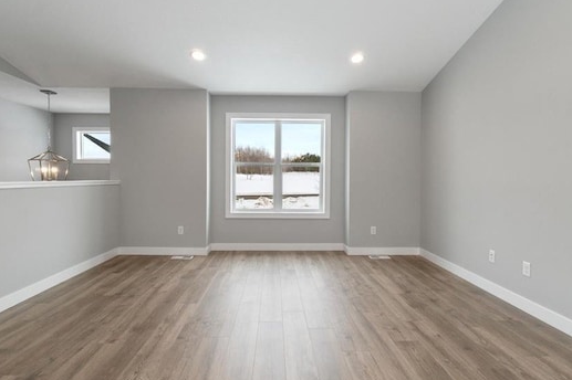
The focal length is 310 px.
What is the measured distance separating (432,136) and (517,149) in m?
1.57

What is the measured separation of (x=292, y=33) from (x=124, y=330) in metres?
3.22

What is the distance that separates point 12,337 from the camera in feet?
6.92

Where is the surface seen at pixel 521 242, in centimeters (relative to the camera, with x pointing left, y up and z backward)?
(-210, -47, -275)

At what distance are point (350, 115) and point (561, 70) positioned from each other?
2520 millimetres

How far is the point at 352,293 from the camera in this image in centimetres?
303

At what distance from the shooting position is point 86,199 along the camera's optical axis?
3.78 m

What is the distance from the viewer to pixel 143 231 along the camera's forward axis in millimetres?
4507

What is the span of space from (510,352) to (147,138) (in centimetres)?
463

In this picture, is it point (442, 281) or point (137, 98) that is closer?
point (442, 281)

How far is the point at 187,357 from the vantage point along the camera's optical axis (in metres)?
1.88

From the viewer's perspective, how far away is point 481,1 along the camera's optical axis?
2960mm

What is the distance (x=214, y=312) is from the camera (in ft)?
8.42

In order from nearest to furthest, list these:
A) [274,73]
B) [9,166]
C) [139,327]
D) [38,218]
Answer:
[139,327] → [38,218] → [274,73] → [9,166]

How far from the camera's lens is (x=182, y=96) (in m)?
4.47

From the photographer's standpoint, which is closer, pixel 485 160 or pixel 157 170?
pixel 485 160

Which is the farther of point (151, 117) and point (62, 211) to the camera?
point (151, 117)

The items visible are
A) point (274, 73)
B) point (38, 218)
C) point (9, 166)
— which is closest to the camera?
point (38, 218)

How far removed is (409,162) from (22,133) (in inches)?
266

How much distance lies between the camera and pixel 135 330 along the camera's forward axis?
2214mm

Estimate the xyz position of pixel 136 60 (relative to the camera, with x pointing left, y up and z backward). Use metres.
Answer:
(1.87, 1.63, -3.78)

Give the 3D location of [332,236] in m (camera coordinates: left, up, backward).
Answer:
(-0.74, -0.75, -4.88)

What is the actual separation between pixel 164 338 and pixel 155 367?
13.7 inches
